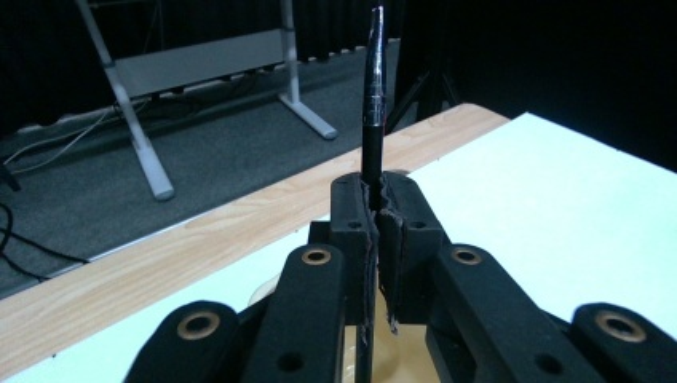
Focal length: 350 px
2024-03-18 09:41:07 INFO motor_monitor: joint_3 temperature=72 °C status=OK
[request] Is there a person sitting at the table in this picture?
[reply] No, nobody is visible in the picture.
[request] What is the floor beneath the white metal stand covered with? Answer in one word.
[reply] Carpet
[request] How far back from the point @ (372, 88) is pixel (187, 136) along the optical axis (feet)? Return JSON.
[reply] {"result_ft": 5.0}
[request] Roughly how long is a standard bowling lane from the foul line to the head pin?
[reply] It is about 18.3 metres, or 60 feet, long.
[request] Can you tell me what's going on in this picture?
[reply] A black gripper holds a slim, dark stick-like object upright over a wooden table with a pale sheet on it, with a metal stand on a grey floor in the background.
[request] Give me the direct distance from pixel (209, 168) to the point @ (372, 88). Answer in feet. Return JSON.
[reply] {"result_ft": 4.7}
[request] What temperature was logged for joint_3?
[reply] 72 °C
[request] Compute the depth of pixel (37, 348) in camera coordinates. Answer in feet. Return JSON.
[reply] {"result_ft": 0.9}
